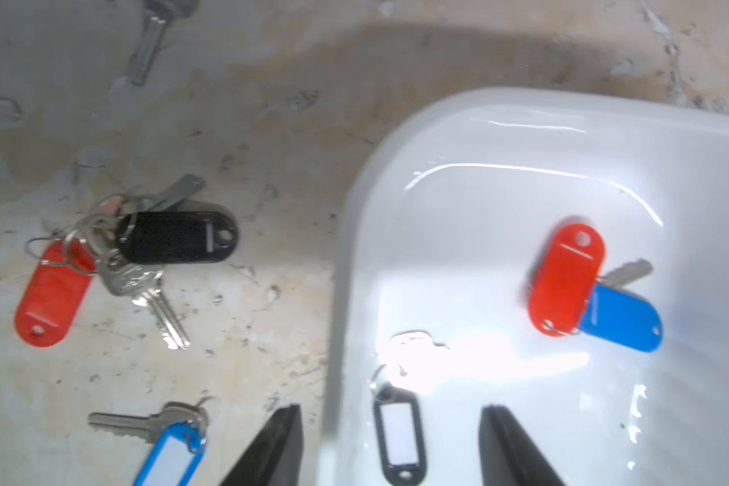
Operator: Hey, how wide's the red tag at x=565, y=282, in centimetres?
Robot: 2.4 centimetres
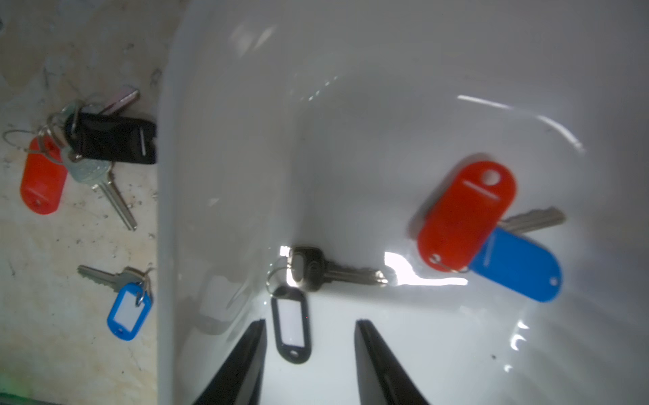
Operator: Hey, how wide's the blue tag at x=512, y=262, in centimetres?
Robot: 2.1 centimetres
